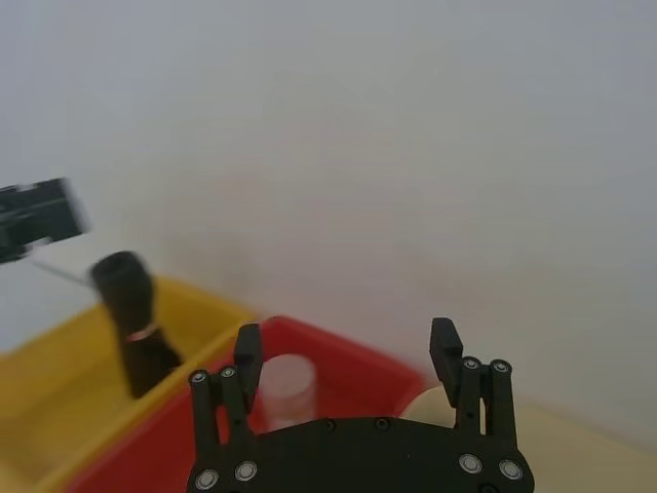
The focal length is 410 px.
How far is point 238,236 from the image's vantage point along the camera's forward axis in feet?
1.429

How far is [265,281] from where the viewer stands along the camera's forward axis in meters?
0.445

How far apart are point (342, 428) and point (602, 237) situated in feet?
0.813

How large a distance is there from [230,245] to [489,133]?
28.9cm

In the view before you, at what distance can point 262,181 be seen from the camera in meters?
0.391

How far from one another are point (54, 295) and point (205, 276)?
28.8cm

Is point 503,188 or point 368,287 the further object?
point 368,287

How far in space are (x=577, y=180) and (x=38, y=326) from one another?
641 mm

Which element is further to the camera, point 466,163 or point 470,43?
point 466,163

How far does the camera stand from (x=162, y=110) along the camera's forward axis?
410mm

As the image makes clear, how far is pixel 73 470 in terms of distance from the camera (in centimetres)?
28.9

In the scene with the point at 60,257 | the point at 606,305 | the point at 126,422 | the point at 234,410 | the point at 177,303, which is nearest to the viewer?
the point at 234,410

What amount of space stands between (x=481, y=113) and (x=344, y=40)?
11.4 centimetres

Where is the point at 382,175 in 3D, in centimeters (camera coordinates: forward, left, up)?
(33.0, -4.2, 5.8)

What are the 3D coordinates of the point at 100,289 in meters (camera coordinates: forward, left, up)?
(0.357, 0.205, -0.038)

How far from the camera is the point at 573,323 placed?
0.305 m

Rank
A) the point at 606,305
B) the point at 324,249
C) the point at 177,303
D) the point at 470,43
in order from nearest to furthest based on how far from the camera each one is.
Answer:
the point at 470,43, the point at 606,305, the point at 324,249, the point at 177,303

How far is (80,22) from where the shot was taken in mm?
410

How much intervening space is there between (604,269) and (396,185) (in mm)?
160

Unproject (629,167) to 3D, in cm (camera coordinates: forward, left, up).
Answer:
(24.8, -18.6, 4.9)

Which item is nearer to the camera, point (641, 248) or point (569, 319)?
point (641, 248)

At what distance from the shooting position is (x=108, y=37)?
402 mm

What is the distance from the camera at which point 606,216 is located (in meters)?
0.266
